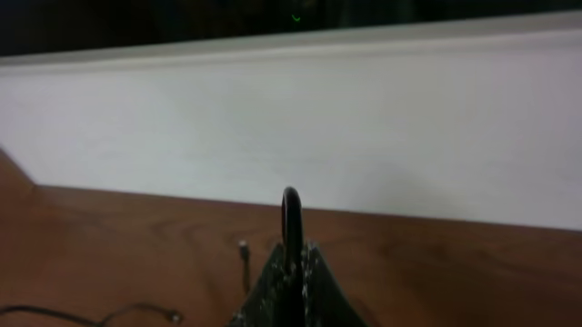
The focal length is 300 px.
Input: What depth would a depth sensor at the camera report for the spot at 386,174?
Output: 57.4cm
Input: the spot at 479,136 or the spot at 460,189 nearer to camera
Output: the spot at 479,136
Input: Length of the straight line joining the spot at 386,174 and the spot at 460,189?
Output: 13.9cm
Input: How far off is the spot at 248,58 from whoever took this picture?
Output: 48.1cm
